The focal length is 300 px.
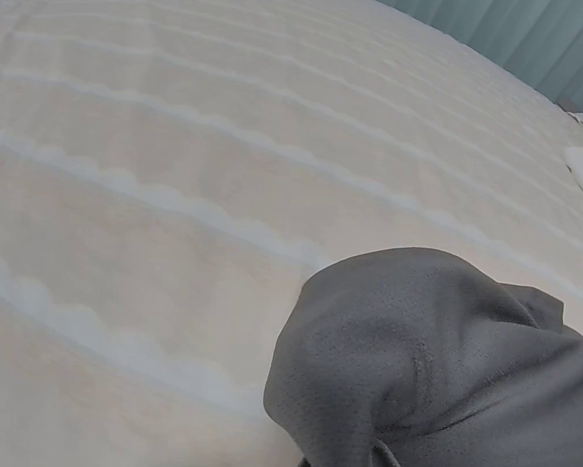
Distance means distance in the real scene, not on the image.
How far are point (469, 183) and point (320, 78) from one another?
0.180 m

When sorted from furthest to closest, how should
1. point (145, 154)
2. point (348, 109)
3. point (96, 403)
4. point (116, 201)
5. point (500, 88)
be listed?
point (500, 88)
point (348, 109)
point (145, 154)
point (116, 201)
point (96, 403)

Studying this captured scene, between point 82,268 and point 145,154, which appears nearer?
point 82,268

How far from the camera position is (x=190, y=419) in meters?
0.095

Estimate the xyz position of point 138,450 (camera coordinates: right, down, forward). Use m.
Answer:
(-0.058, 0.072, 0.084)

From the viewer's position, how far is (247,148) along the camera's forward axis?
200 mm

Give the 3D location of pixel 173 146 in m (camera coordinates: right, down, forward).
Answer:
(-0.074, -0.055, 0.187)

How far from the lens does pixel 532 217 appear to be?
24.3 cm

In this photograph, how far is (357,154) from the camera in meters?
0.223

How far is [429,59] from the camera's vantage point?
20.15 inches

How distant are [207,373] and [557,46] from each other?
1766 mm

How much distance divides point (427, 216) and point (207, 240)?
146mm

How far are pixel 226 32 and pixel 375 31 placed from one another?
0.342 meters

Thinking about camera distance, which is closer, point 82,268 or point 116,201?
point 82,268

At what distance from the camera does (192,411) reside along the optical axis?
0.097 meters

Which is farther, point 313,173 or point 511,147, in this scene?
point 511,147

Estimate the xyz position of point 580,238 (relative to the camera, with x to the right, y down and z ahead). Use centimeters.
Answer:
(33.8, -1.0, 25.6)

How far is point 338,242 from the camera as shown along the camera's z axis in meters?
0.165

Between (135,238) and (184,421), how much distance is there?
87mm

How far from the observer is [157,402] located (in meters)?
0.097

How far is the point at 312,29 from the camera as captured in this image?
0.415 meters

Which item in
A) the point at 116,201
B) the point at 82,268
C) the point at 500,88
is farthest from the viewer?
the point at 500,88

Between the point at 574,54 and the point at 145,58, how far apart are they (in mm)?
1733
